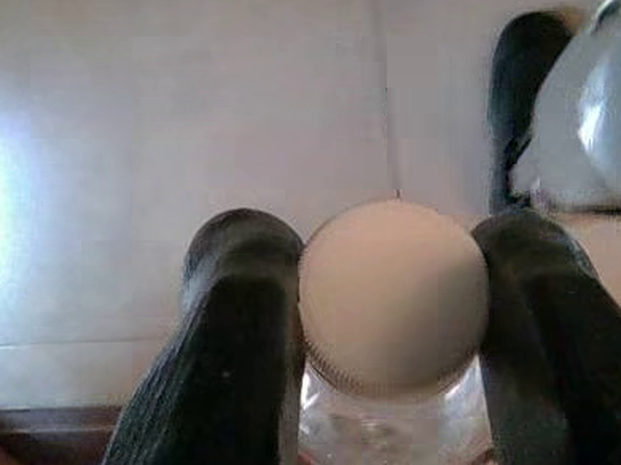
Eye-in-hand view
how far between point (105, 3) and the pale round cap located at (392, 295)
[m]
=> 0.62
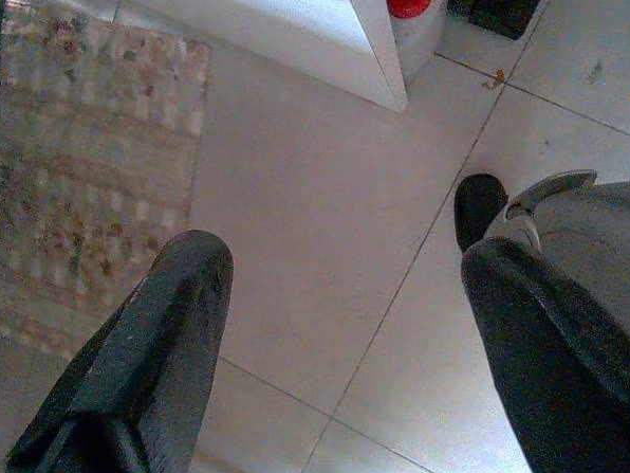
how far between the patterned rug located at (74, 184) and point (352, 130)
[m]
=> 0.48
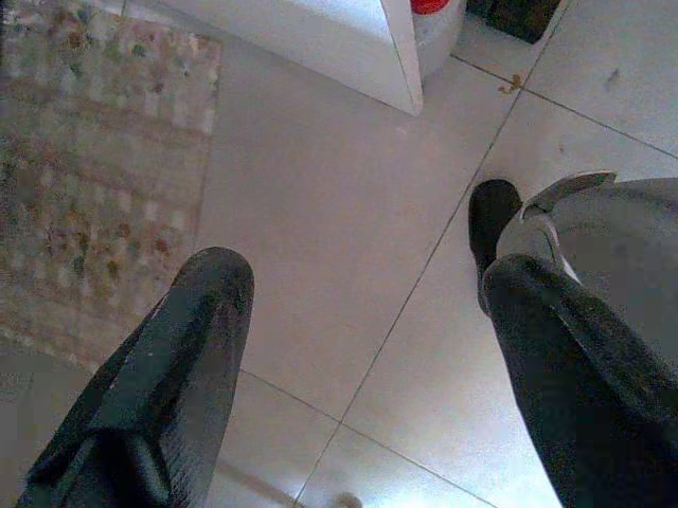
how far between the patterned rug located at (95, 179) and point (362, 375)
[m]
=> 0.54
